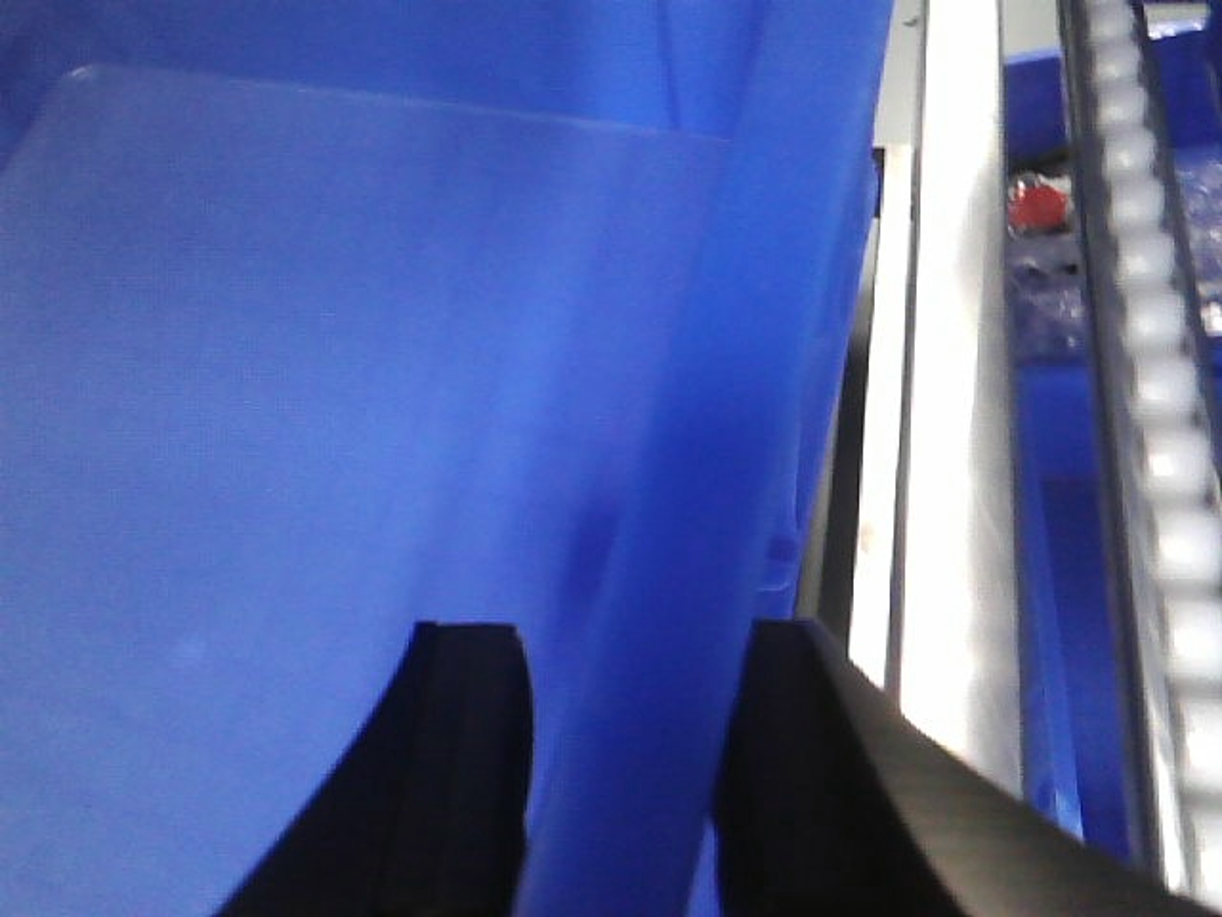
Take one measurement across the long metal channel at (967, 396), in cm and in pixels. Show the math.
Real size ≈ 3.8 cm
Edges: (910, 398), (1011, 396)
Size in pixels = √((1011 - 910)² + (398 - 396)²) = 101 px
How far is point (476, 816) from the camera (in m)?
0.078
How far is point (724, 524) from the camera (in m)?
0.110
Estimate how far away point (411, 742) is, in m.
0.084
